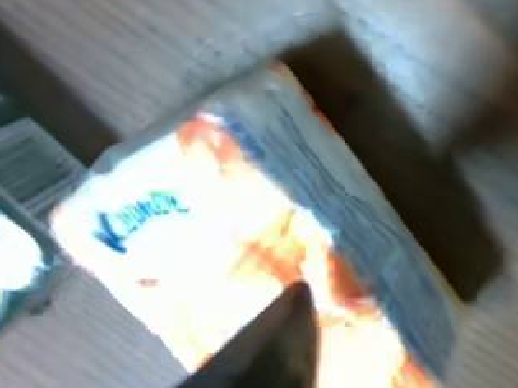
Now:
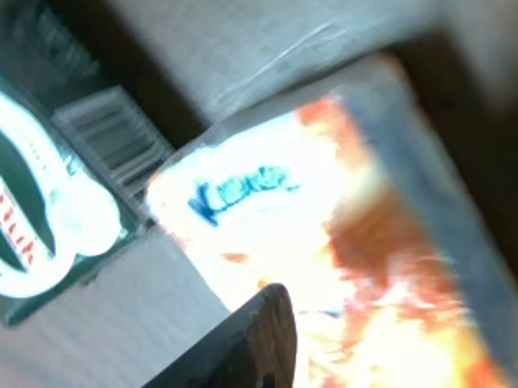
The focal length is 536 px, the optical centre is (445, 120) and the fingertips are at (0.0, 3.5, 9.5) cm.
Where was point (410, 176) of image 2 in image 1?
[302, 187]
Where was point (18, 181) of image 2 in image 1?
out of view
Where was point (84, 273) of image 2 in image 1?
[21, 305]
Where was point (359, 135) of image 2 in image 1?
[239, 152]
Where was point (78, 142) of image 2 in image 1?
out of view
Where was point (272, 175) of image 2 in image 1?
[162, 199]
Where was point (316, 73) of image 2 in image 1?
[218, 83]
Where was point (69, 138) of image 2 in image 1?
out of view
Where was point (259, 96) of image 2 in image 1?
[165, 111]
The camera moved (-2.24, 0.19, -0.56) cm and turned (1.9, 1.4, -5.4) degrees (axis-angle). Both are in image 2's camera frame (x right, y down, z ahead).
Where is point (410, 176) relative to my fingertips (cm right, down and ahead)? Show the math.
Same point in image 1: (302, 187)
Lens distortion: small
With the camera's turn undone = (302, 187) rotated by (-1.9, -1.4, 5.4) degrees = (281, 191)
Disparity in x = 281 − 410 = -129 px
Pixels from centre = 281 − 445 = -164 px
Depth = (focal length × move right − pixels from centre × move ahead) / disparity = (536 × (-2.24) − (-164) × (-0.56)) / (-129) = (-1200.64 − 91.84) / (-129) = -1292.48 / (-129) = 10.0 cm
Right of the camera = (x − centre x) × depth / focal length = (410 − 445) × 10.0 / 536 = -0.7 cm
Down from the camera = (y − centre y) × depth / focal length = (176 − 120) × 10.0 / 536 = 1.0 cm
From the fingertips = (right, down, depth) − fingertips = (-0.7, 1.0, 10.0) − (0.0, 3.5, 9.5) = (-0.7, -2.5, 0.5) cm
Between the fingers? no
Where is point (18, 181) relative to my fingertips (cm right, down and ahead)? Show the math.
Same point in image 1: out of view, so can't triangulate
Depth by eye ≈ 11.9 cm
Right of the camera = (x − centre x) × depth / focal length = (18 − 445) × 11.9 / 536 = -9.5 cm
Down from the camera = (y − centre y) × depth / focal length = (181 − 120) × 11.9 / 536 = 1.4 cm
From the fingertips = (right, down, depth) − fingertips = (-9.5, 1.4, 11.9) − (0.0, 3.5, 9.5) = (-9.5, -2.1, 2.4) cm
Between the fingers? no
